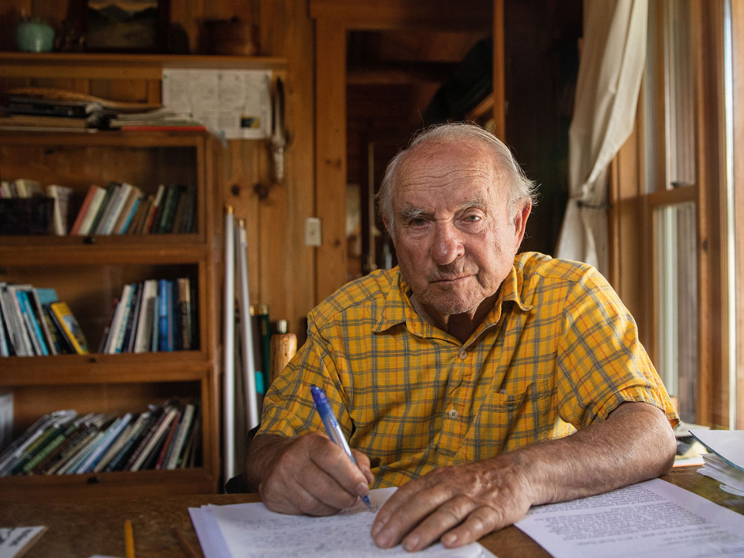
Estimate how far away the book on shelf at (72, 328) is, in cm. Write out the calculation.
Edges: (55, 302), (86, 354)
True size ≈ 22.2 cm
Size in the image = √((86 - 55)² + (354 - 302)²) = 61 px
Focal length ≈ 640 px
Distance from the camera = focal length · true size / size in the image = 640 · 22.2 / 61 = 232.9 cm
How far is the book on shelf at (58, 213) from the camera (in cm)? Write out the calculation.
Edges: (61, 185), (55, 234)
True size ≈ 18.1 cm
Size in the image = √((61 - 55)² + (234 - 185)²) = 49 px
Distance from the camera = focal length · true size / size in the image = 640 · 18.1 / 49 = 236.4 cm
